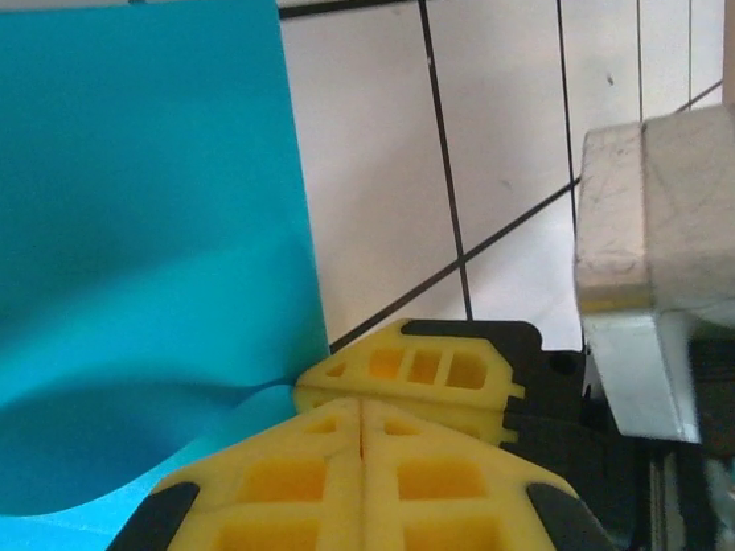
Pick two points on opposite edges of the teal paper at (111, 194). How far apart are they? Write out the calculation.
Physical size: about 10.7 cm
Edges: (98, 8), (131, 480)
Size in the image = sqrt((131 - 98)^2 + (480 - 8)^2) = 473 px
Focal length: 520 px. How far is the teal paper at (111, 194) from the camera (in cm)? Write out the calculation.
Distance from the camera = focal length * physical size / size in the image = 520 * 10.7 / 473 = 11.8 cm
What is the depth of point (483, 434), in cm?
12.1
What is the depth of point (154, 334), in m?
0.126
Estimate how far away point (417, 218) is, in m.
0.189
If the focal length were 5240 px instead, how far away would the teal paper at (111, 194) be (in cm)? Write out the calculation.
Distance from the camera = focal length * physical size / size in the image = 5240 * 10.7 / 473 = 118.5 cm
